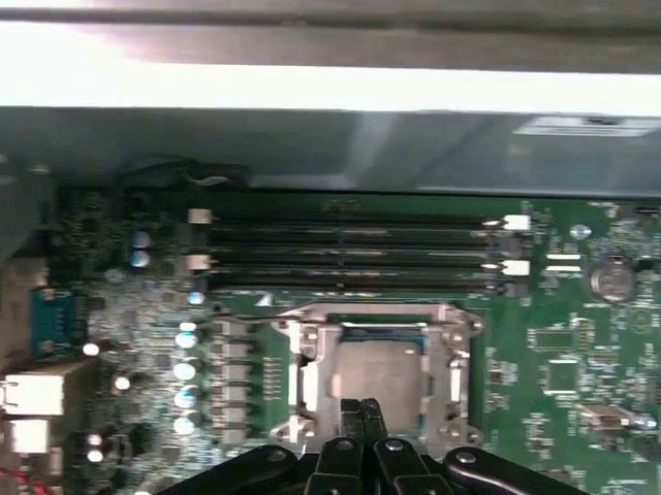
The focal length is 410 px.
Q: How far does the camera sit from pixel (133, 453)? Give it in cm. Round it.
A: Around 19 cm.
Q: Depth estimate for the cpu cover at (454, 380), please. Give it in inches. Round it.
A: The depth is 8 in.
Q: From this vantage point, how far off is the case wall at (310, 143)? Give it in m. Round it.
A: Roughly 0.13 m.
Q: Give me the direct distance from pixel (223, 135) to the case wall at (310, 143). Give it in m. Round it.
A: The distance is about 0.03 m.
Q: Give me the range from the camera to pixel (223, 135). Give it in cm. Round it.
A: Estimated at 13 cm.
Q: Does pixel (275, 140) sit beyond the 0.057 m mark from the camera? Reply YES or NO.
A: YES
